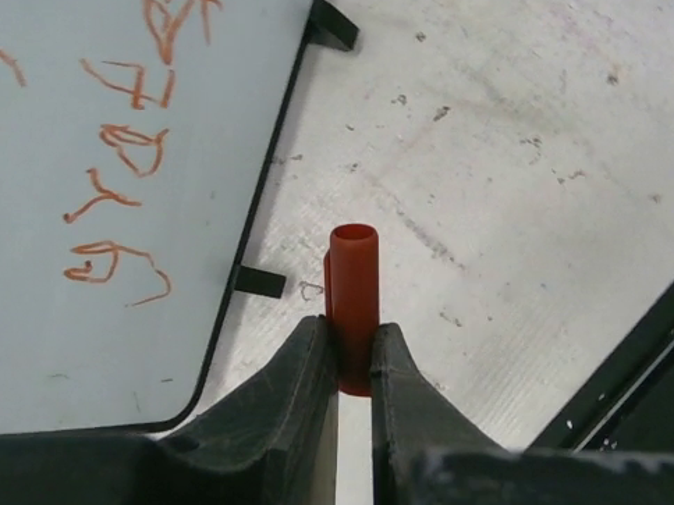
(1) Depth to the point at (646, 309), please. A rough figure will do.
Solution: I'd estimate 317 mm.
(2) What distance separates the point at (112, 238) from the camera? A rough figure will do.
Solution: The depth is 256 mm.
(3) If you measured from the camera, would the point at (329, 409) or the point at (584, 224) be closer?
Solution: It's the point at (329, 409).
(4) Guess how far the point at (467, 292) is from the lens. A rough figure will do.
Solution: I'd estimate 328 mm.
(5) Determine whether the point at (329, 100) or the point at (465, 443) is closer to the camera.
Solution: The point at (465, 443) is in front.
